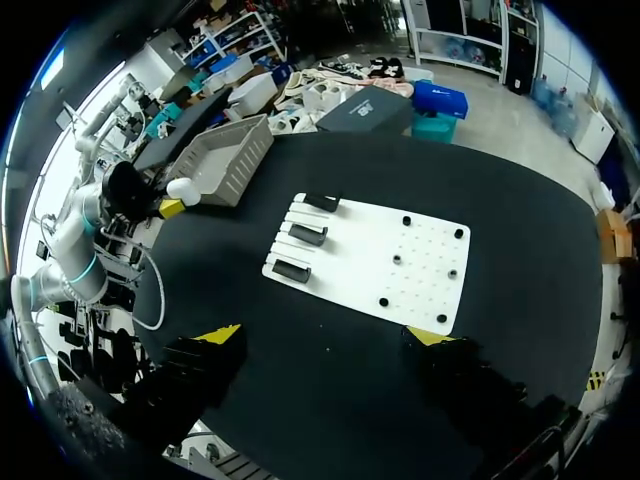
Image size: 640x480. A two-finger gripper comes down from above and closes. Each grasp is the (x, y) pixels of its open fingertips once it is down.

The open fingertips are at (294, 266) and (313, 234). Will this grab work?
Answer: No

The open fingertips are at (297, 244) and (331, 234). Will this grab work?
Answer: No

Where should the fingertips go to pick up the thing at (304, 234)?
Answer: [[307, 250], [317, 227]]

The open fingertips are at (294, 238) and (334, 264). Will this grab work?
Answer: No

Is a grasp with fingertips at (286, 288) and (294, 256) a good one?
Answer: Yes

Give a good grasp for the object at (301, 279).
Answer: [[292, 287], [302, 261]]

